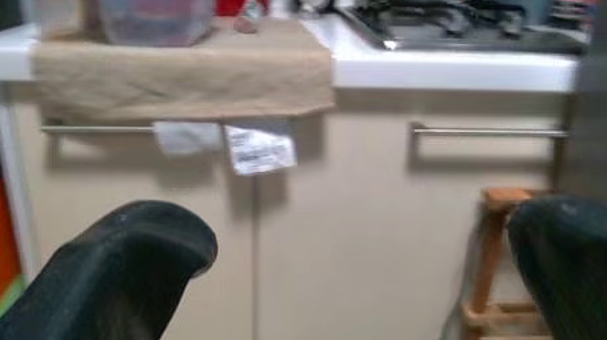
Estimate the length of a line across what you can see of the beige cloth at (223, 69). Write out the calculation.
Actual size ≈ 32.5 cm
Edge pixels: (37, 76), (331, 65)
Size in the image = √((331 − 37)² + (76 − 65)²) = 294 px
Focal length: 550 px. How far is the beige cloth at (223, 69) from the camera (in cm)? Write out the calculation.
Depth = focal length × actual size ÷ size in the image = 550 × 32.5 ÷ 294 = 60.8 cm
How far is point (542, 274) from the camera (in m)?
0.09
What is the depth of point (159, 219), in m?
0.09
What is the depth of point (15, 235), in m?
0.76
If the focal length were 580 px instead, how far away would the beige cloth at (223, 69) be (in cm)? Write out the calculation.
Depth = focal length × actual size ÷ size in the image = 580 × 32.5 ÷ 294 = 64.1 cm
